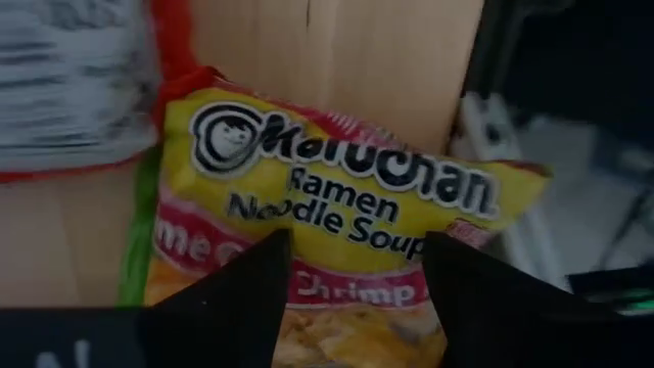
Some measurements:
Measured at the fingertips, my distance to the yellow Maruchan shrimp packet at pixel (337, 235) is 1.0 cm.
The z-distance from the camera to the yellow noodle packet at pixel (347, 199) is 10.0 cm.
To line the gripper up with the yellow noodle packet at pixel (347, 199), it should move 0.4 cm left and 1.8 cm up.
